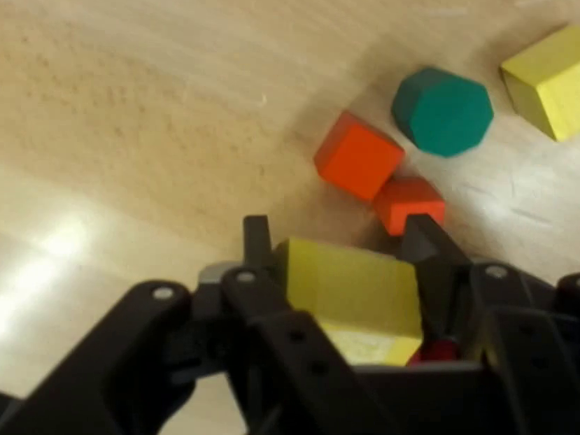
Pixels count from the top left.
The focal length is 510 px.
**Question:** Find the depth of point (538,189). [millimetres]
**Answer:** 306 mm

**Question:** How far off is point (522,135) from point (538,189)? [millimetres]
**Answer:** 36 mm

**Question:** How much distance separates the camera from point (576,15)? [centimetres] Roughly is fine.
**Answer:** 27 cm

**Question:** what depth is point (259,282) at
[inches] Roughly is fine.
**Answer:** 5 in

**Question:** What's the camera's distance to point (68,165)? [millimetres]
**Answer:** 282 mm

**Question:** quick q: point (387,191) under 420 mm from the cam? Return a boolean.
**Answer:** True

